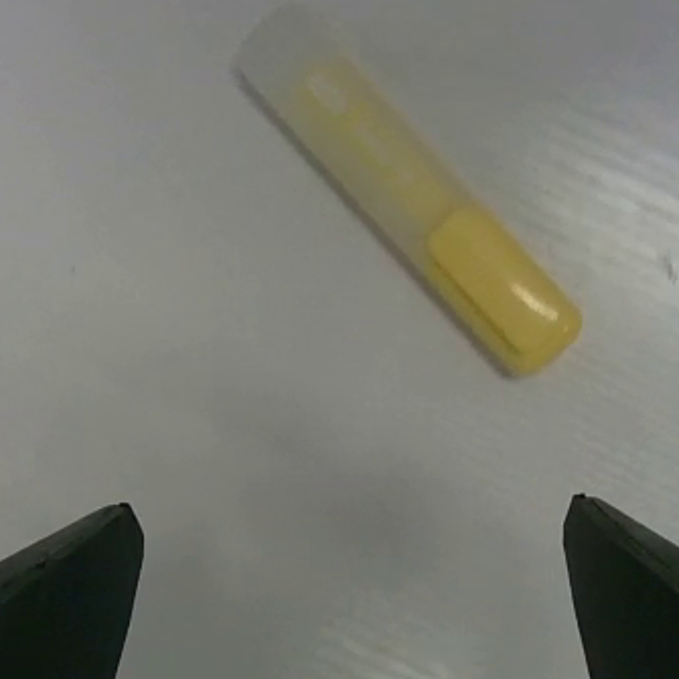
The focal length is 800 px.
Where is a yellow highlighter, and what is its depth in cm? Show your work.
Location: (290, 63)
Endpoints: (259, 24), (554, 356)
Size in the image = sqrt((554 - 259)^2 + (356 - 24)^2) = 444 px
True size ≈ 12.2 cm
Distance = focal length * true size / size in the image = 800 * 12.2 / 444 = 22.0 cm
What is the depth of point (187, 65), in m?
0.225
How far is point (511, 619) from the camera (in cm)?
22.5
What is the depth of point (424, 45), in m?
0.217
